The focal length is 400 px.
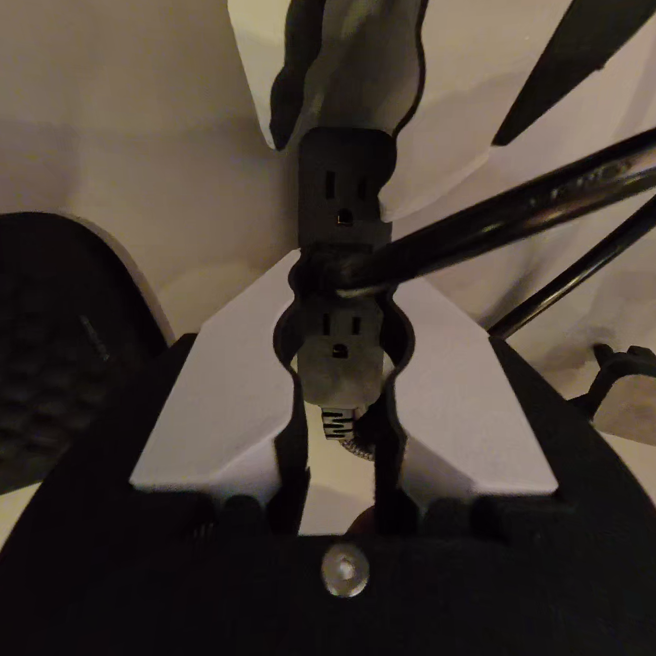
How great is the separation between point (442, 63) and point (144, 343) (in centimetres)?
16.9

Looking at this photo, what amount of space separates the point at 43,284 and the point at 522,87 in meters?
0.195

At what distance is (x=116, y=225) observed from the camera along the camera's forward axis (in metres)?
0.185

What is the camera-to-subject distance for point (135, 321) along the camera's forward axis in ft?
0.624

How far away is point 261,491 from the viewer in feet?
0.241

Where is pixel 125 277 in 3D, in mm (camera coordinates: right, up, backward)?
(-95, 25, -189)

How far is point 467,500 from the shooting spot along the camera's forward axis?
6.5cm

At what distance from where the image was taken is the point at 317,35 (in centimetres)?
11.0

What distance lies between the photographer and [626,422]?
0.162 meters

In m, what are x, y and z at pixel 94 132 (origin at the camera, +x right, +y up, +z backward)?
(-0.102, 0.086, -0.171)

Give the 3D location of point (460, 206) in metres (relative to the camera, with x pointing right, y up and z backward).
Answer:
(0.060, 0.056, -0.174)

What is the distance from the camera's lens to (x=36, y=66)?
0.163 meters

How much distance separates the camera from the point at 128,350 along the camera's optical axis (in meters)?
0.189

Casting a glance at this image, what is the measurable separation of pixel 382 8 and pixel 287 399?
0.162 metres

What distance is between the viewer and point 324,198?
0.153 meters
